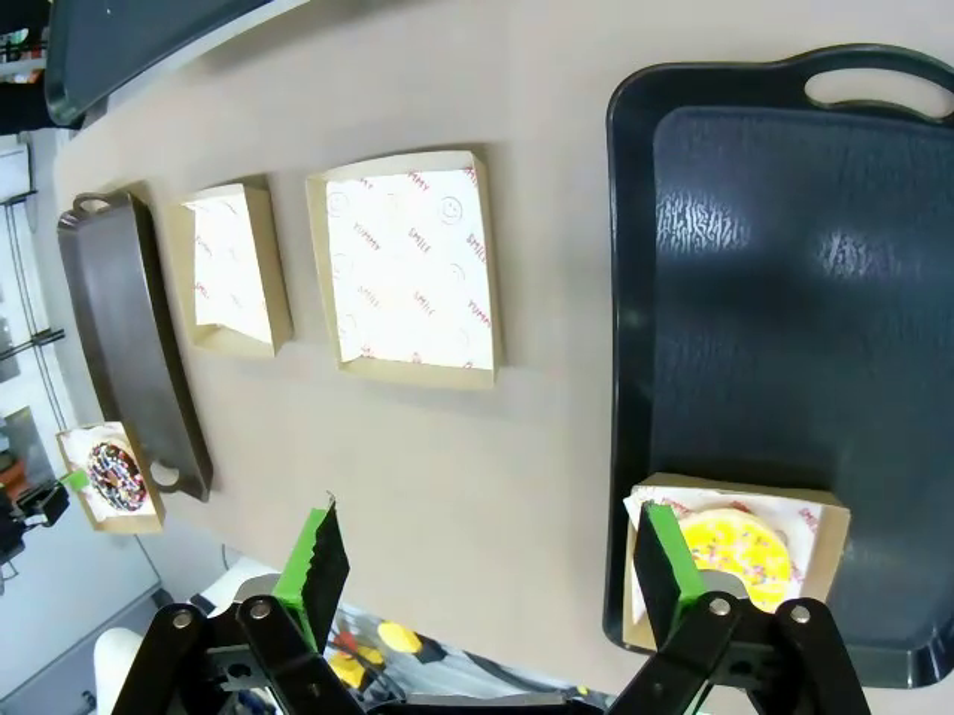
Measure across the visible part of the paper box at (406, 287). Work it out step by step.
True size: about 15.7 cm
Opposite edges: (394, 157), (415, 384)
Apparent size = sqrt((415 - 394)^2 + (384 - 157)^2) = 228 px
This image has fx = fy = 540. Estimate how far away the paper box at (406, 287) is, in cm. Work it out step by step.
Depth = focal length * true size / apparent size = 540 * 15.7 / 228 = 37.2 cm
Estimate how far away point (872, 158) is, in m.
0.206
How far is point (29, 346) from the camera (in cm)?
282.6
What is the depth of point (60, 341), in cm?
296.7
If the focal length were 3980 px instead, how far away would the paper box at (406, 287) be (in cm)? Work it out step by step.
Depth = focal length * true size / apparent size = 3980 * 15.7 / 228 = 274.1 cm
